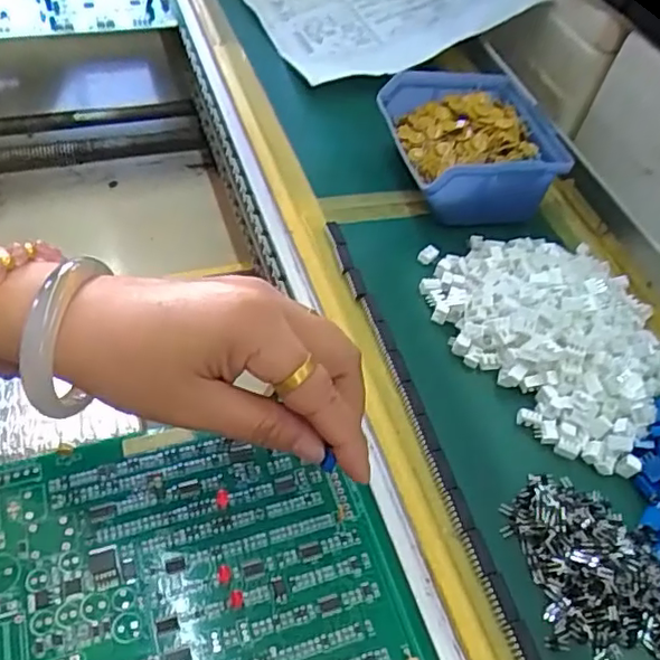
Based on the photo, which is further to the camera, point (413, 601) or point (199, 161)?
point (199, 161)

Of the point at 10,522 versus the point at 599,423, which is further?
the point at 599,423

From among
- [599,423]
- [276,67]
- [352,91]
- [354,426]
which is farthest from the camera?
[276,67]

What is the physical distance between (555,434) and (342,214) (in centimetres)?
17.7

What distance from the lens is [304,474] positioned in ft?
1.013

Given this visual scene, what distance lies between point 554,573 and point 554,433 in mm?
70

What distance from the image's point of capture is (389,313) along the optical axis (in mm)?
353

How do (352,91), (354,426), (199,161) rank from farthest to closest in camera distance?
(199,161) → (352,91) → (354,426)

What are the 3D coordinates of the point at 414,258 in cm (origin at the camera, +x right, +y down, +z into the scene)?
(4.9, -4.1, 38.1)

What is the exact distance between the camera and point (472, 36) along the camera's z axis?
47.8 centimetres

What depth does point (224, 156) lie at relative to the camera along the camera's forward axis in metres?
0.461

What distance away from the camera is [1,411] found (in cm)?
41.7

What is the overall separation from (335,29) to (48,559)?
420mm

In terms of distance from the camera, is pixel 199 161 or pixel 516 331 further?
pixel 199 161

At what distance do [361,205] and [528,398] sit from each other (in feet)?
0.511

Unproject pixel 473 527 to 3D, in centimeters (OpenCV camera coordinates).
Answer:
(6.2, 8.5, 28.1)

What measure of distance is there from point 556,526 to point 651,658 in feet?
0.197

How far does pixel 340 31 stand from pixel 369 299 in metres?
0.262

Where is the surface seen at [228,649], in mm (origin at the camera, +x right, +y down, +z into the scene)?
(-40, 127, 261)

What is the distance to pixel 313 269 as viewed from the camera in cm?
37.0

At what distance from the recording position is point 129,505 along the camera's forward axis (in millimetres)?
292

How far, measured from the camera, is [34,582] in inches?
10.56

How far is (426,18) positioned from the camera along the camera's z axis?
50.7cm
